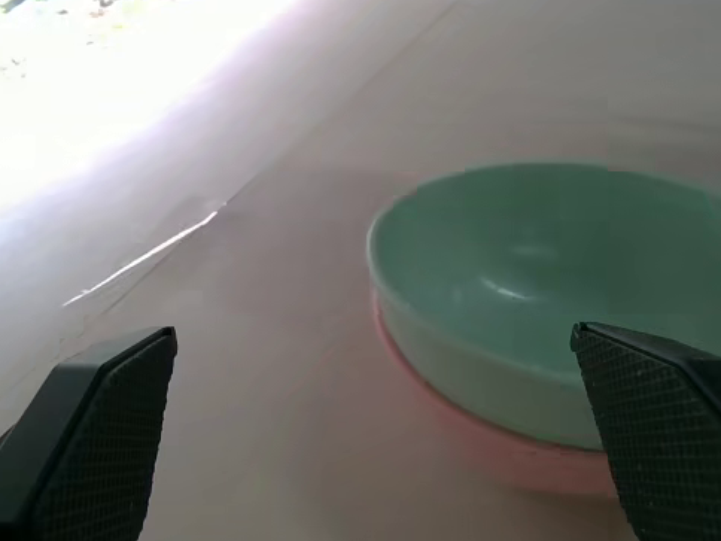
Farther one, the pink bowl at (516, 453) or the spot at pixel (100, 485)? -> The pink bowl at (516, 453)
Does the camera see the spot at pixel (0, 376) from a shorter distance than the spot at pixel (301, 87)? (yes/no) -> Yes
What is the depth value of the spot at pixel (338, 188)? -> 35.5 cm
Tell me if the spot at pixel (669, 386) is farther away than the spot at pixel (416, 340). (yes/no) -> No
How far is the spot at pixel (0, 376) away from the pink bowl at (516, 453)? -> 24.2 cm
Depth reading at the spot at pixel (57, 450)? -> 6.1 cm
